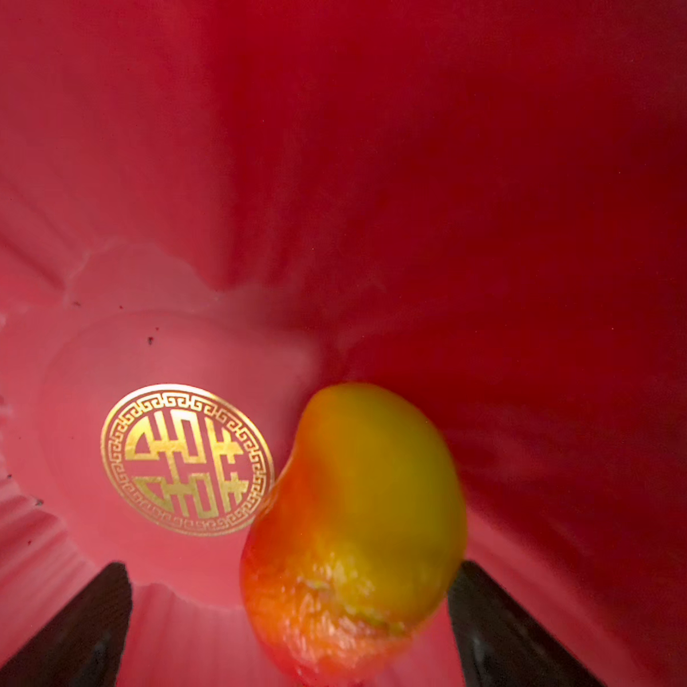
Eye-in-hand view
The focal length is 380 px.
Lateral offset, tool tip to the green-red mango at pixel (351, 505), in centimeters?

right 1.2

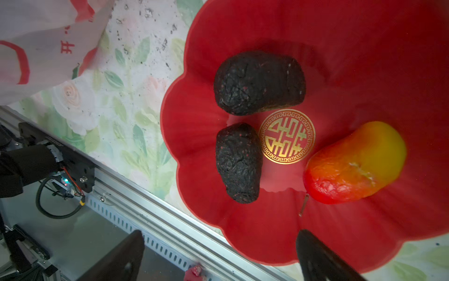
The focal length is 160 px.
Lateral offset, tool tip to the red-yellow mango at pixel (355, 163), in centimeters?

right 10.7

